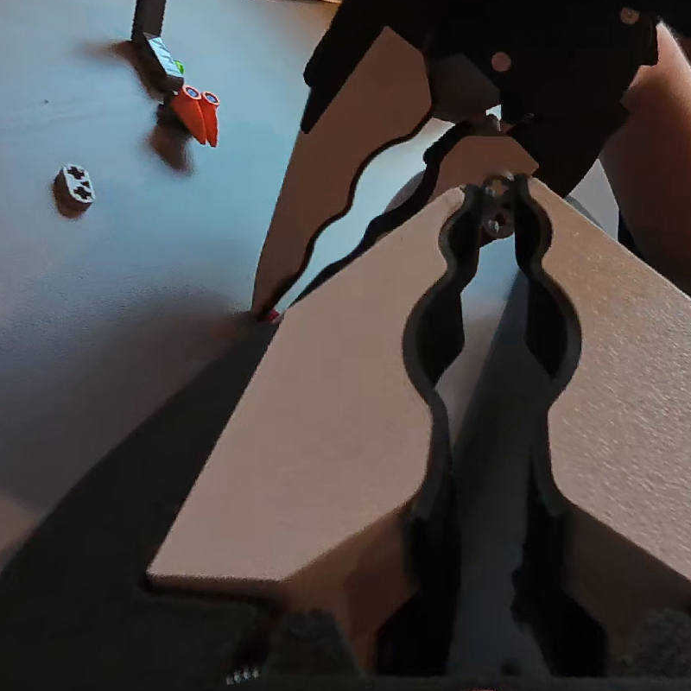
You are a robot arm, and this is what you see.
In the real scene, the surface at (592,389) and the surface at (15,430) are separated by 6 inches, point to point.
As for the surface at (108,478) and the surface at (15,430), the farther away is the surface at (15,430).
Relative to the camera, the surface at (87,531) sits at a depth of 3 inches.
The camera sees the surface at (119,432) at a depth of 8 inches.
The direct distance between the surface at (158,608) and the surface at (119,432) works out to 5 inches.
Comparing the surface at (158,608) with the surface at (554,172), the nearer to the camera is the surface at (158,608).
